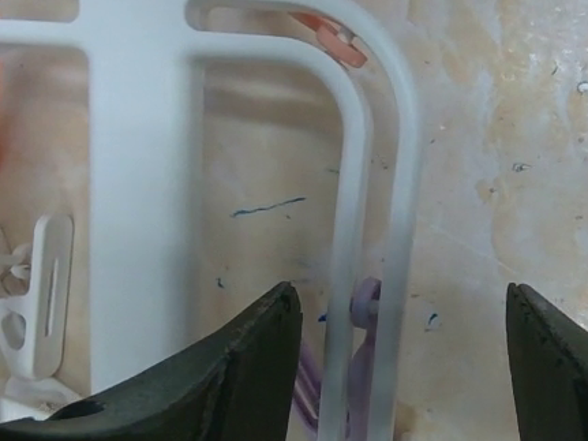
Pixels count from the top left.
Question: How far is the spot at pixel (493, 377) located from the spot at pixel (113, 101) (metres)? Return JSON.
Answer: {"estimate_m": 0.130}

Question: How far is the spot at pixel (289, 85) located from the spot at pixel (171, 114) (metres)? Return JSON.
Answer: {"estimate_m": 0.056}

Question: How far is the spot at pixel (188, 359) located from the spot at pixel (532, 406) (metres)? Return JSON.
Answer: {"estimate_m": 0.066}

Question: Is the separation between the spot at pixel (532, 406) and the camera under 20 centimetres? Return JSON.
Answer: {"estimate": true}

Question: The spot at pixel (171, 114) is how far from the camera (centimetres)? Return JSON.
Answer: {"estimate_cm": 14.0}

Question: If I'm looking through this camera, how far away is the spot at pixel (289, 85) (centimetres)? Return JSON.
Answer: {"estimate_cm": 18.6}

